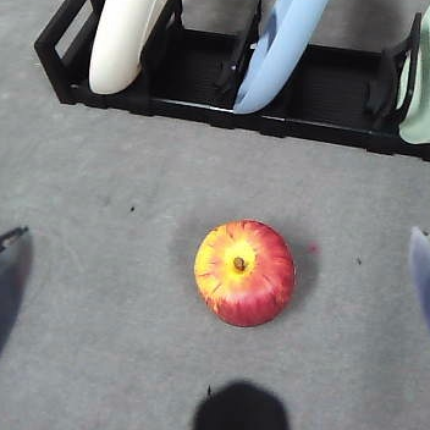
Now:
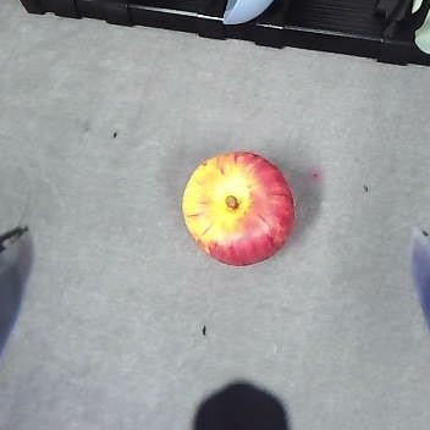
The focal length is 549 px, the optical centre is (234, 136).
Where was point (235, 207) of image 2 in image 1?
[242, 268]
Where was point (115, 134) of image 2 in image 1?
[133, 209]
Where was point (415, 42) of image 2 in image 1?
[399, 133]
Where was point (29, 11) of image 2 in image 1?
[62, 102]
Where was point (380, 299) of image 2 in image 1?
[374, 364]
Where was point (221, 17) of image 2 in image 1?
[231, 109]
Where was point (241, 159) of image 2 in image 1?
[248, 226]
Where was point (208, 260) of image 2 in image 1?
[214, 324]
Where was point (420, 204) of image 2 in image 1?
[409, 277]
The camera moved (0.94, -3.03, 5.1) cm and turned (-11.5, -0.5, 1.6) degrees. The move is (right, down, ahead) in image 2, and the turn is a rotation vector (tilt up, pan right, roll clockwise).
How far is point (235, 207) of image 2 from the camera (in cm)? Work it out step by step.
Same point in image 1: (242, 268)
Lens distortion: small
With the camera's turn undone = (242, 268) rotated by (11.5, 0.5, -1.6) degrees = (249, 155)
Disparity in y = 155 - 207 = -52 px
Pixels from centre = 155 - 136 = 19 px
Depth = (focal length · move down - pixels from centre · move ahead) / disparity = (549 · (-3.03) - 19 · 5.1) / (-52) = (-1663.47 - 96.9) / (-52) = -1760.37 / (-52) = 33.9 cm
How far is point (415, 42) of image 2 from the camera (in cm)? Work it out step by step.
Same point in image 1: (399, 133)
Lens distortion: small
With the camera's turn undone = (399, 133) rotated by (11.5, 0.5, -1.6) degrees = (406, 16)
Disparity in y = 16 - 42 = -26 px
Pixels from centre = 16 - 136 = -120 px
Depth = (focal length · move down - pixels from centre · move ahead) / disparity = (549 · (-3.03) - (-120) · 5.1) / (-26) = (-1663.47 - (-612)) / (-26) = -1051.47 / (-26) = 40.4 cm
